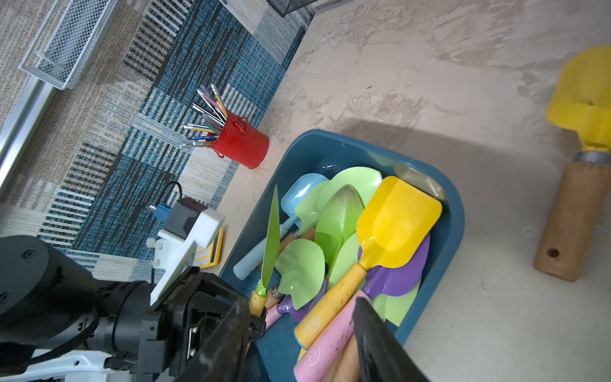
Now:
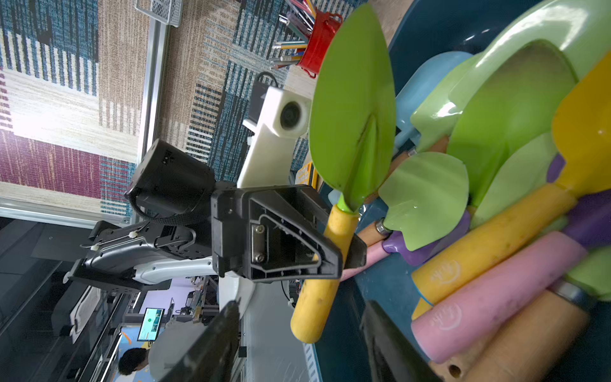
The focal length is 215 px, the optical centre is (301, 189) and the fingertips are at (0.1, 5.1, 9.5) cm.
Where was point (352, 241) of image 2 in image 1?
[262, 313]
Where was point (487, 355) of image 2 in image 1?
[336, 375]
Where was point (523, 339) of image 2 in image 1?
[350, 358]
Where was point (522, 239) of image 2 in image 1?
[347, 296]
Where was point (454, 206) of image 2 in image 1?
[318, 275]
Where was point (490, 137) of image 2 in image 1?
[334, 231]
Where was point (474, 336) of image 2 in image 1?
[327, 364]
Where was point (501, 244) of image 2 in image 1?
[338, 300]
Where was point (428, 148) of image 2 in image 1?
[305, 233]
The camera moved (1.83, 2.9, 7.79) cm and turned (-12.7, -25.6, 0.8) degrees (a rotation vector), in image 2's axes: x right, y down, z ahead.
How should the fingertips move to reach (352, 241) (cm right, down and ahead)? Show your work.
Same point in image 1: (262, 313)
Lens distortion: small, but non-square pixels can throw off triangulation
Depth by eye ≈ 14.9 cm
Right of the camera ≈ 3.5 cm
Down from the camera ≈ 3.3 cm
From the fingertips = (right, down, depth) - fingertips = (3.5, 3.3, 14.9) - (0.1, 5.1, 9.5) = (3.4, -1.8, 5.4) cm
Is that point where the fingertips would close? no
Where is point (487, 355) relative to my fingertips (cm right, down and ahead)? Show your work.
Same point in image 1: (336, 375)
Lens distortion: small
With the camera's turn undone = (336, 375) rotated by (12.7, 25.6, -0.8) degrees = (437, 327)
Shift in x = 437 - 487 = -50 px
Pixels from centre = 437 - 301 = 136 px
Depth = (focal length × move right - pixels from centre × move ahead) / shift = (215 × 1.83 - 136 × 7.79) / (-50) = (393.45 - 1059.44) / (-50) = -665.99 / (-50) = 13.3 cm
Right of the camera ≈ 11.6 cm
Down from the camera ≈ 9.6 cm
From the fingertips = (right, down, depth) - fingertips = (11.6, 9.6, 13.3) - (0.1, 5.1, 9.5) = (11.5, 4.5, 3.8) cm
Is that point where the fingertips would close? no
